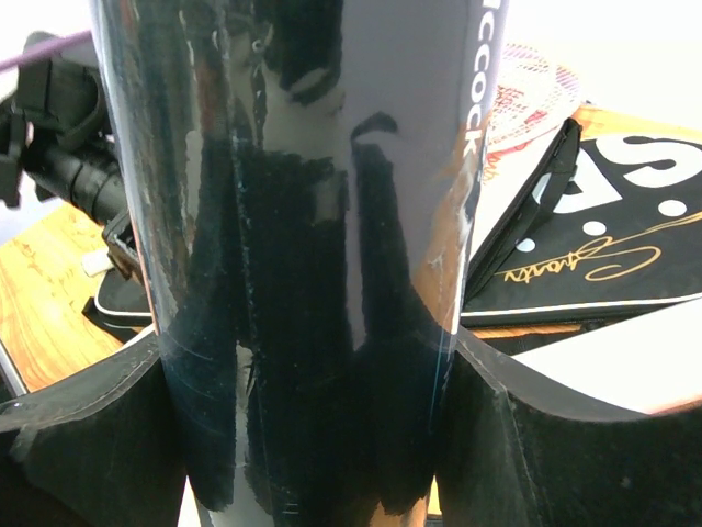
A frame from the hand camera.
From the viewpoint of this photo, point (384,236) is 67 mm away.
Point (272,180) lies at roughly 60 mm from the camera.
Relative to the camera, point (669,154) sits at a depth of 511 mm.
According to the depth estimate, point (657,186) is 491 mm from the camera.
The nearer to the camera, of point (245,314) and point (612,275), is point (245,314).
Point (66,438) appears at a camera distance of 61 mm.
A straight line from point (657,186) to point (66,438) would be 559 mm long.
